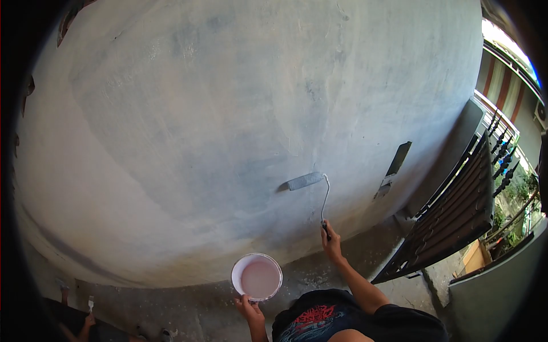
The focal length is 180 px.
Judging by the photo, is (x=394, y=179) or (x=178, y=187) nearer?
(x=178, y=187)

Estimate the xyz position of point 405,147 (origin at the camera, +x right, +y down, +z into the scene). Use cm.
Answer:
(56.4, -12.0, 66.4)

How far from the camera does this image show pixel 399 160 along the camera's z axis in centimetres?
72.4

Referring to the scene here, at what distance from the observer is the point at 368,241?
4.559 feet

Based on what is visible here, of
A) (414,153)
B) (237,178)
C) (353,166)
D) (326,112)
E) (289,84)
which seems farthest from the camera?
(414,153)

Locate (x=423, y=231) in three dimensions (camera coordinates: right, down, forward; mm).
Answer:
(1044, 429, 945)

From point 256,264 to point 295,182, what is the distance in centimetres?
35.0

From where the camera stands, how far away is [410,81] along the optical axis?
39.7cm

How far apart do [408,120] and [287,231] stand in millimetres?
746

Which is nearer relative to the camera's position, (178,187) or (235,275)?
(178,187)

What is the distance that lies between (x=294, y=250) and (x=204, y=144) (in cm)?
98.3

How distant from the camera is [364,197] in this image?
0.87 metres

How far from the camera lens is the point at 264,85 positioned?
0.33 meters

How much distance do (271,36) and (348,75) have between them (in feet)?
0.67

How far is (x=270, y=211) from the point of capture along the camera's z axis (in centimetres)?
66.3

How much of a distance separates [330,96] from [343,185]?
432mm

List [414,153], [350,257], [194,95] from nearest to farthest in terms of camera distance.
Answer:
[194,95]
[414,153]
[350,257]

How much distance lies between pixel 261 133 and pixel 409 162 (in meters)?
0.84

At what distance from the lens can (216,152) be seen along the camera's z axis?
40.4cm

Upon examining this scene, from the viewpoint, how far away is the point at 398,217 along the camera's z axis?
1.43 metres

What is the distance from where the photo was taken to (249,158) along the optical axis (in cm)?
45.5

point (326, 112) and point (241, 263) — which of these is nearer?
point (326, 112)

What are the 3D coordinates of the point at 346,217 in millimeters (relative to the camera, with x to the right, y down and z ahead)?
(385, 268, 1003)
